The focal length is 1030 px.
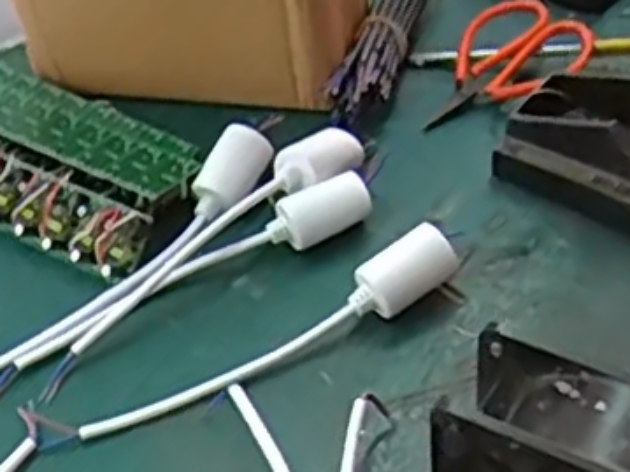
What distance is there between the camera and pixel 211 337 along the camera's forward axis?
0.50 metres

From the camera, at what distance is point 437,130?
60.1 centimetres

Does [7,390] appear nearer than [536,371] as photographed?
No

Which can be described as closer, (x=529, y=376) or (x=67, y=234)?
(x=529, y=376)

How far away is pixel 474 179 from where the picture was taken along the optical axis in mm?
570

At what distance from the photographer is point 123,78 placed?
2.072 feet

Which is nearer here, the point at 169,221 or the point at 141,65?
the point at 169,221

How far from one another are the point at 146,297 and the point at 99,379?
0.05 metres

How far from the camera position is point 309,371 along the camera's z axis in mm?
475

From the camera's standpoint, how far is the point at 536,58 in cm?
61.5

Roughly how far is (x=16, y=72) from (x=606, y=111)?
13.99 inches

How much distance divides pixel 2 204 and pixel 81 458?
0.544 ft

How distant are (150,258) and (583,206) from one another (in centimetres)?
22.4

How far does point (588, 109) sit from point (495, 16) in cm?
11.1

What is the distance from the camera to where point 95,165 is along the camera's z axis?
555 mm

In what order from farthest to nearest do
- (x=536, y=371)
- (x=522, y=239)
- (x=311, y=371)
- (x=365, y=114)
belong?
(x=365, y=114), (x=522, y=239), (x=311, y=371), (x=536, y=371)

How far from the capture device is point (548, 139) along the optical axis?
21.18 inches

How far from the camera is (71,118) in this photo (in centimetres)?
59.1

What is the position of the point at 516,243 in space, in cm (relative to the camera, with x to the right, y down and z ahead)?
(10.4, 0.4, 52.5)

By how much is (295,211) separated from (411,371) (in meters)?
0.10

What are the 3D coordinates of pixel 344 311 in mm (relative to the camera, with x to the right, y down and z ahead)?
(14, 36, 487)

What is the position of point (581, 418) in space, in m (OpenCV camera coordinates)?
(0.081, 0.056, 0.310)

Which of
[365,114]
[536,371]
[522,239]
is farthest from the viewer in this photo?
[365,114]
